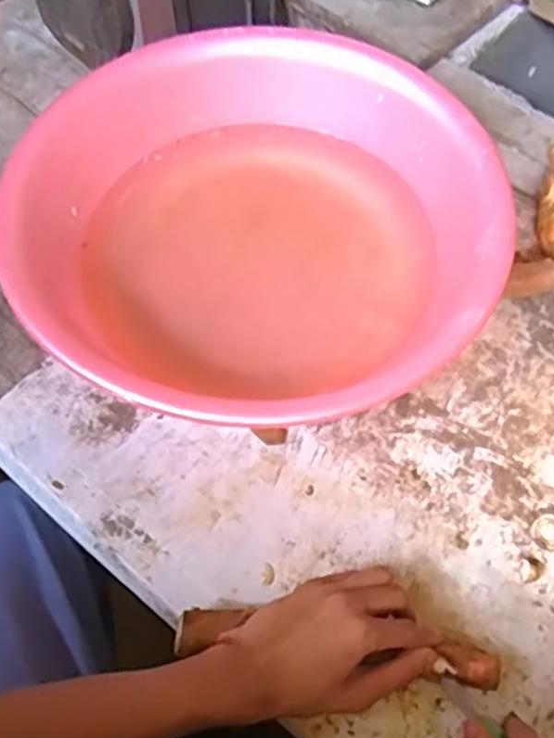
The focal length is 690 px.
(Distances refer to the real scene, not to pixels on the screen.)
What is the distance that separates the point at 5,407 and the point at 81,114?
0.922 feet

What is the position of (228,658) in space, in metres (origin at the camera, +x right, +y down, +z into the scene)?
(-0.032, 0.190, 0.439)

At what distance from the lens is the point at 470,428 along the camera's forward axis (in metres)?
0.603

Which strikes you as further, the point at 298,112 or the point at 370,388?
the point at 298,112

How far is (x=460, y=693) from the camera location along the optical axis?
0.456m

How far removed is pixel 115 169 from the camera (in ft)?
2.287

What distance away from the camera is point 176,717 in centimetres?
39.8

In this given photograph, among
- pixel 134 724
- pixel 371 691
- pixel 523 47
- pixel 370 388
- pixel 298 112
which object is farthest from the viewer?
pixel 523 47

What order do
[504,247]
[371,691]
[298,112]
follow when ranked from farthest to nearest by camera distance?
[298,112] > [504,247] > [371,691]

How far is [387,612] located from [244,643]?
10.0 centimetres

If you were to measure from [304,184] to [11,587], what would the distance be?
18.45 inches

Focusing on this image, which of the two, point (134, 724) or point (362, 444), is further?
point (362, 444)

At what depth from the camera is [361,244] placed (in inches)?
26.42

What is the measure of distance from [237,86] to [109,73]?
12.3 cm

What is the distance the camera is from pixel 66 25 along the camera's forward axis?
0.802 meters

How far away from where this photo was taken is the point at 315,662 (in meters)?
0.430

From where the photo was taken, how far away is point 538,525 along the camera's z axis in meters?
0.551

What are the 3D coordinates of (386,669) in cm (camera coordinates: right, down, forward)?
(7.3, 20.2, 44.8)

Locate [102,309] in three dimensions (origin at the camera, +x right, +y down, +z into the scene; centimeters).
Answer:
(-15.3, -5.2, 61.6)

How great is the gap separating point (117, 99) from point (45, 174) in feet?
0.341

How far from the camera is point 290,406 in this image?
49.9 cm

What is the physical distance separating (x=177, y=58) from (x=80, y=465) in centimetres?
39.9

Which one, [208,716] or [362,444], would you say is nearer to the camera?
[208,716]
